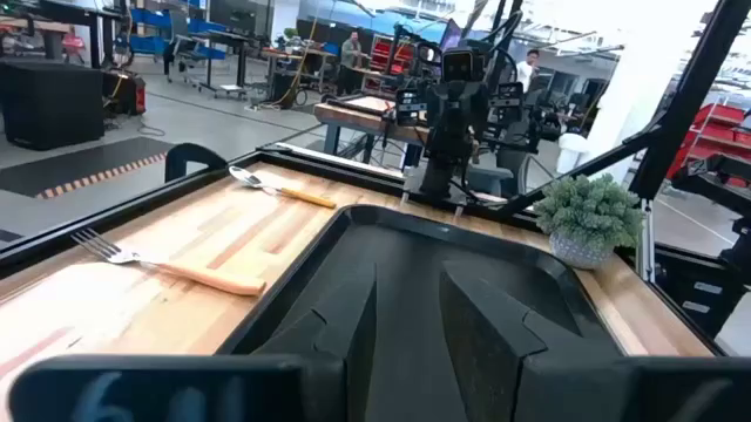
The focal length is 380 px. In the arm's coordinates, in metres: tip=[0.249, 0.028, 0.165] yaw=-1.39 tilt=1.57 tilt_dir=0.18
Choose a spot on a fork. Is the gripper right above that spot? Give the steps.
Fork: at (236, 285)
Spot straight below the gripper: below the image
Gap right in the image ≈ -0.123 m
Gap up in the image ≈ 0.234 m
Image right, in the arm's axes = (cos(yaw), sin(yaw)) = (cos(-1.39), sin(-1.39)) = (0.180, -0.984)
Image up, in the arm's axes = (-sin(yaw), cos(yaw)) = (0.984, 0.180)
Move = gap right × image right + gap up × image up = -0.123 × (0.180, -0.984) + 0.234 × (0.984, 0.180) = (0.208, 0.163) m
Target = tip + move = (0.249, 0.028) + (0.208, 0.163) = (0.457, 0.191) m
Distance to move = √(0.208² + 0.163²) = 0.264 m
Lined up (within 0.02 m)? 0.264 ≥ 0.02, so no
